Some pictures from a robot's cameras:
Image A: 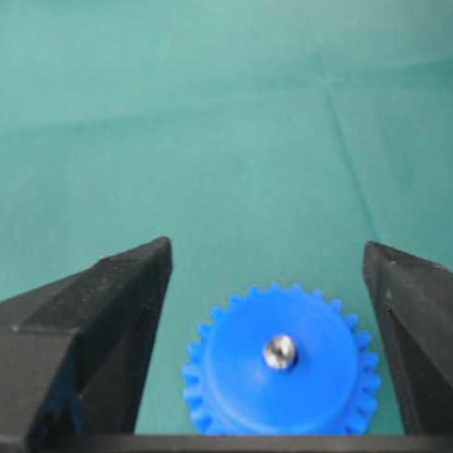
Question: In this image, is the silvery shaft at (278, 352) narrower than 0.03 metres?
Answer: Yep.

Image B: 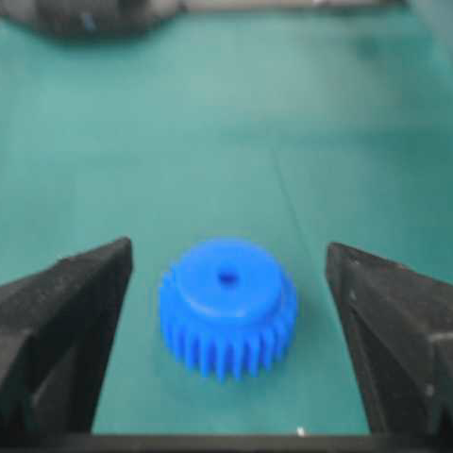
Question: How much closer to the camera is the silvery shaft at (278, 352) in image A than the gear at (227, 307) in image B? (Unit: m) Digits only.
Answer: 0.096

